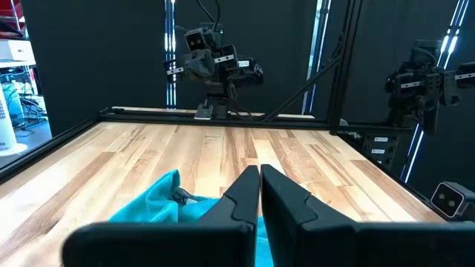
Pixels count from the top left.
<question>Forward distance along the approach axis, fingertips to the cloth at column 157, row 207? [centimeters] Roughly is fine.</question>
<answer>Close to 18cm.</answer>
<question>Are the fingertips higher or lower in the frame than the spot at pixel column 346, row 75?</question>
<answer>The fingertips are lower in the frame.</answer>
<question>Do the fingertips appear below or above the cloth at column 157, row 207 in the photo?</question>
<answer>In the photo, the fingertips are above the cloth at column 157, row 207.</answer>
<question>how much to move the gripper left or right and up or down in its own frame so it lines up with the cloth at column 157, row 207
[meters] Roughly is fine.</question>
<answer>You'd move 0.12m to the left and 0.15m down.</answer>
